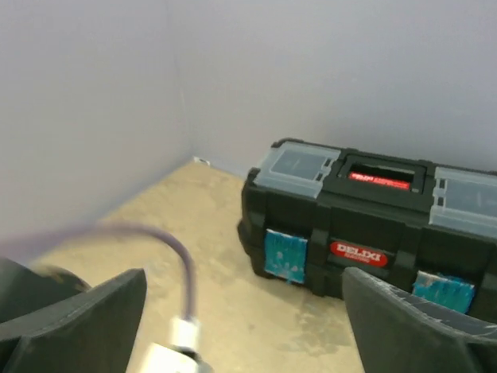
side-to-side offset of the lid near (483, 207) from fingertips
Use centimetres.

right by 31.4 cm

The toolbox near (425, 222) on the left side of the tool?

no

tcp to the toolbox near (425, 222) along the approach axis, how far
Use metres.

approx. 0.211 m

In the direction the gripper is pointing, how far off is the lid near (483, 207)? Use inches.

approx. 9.0 in

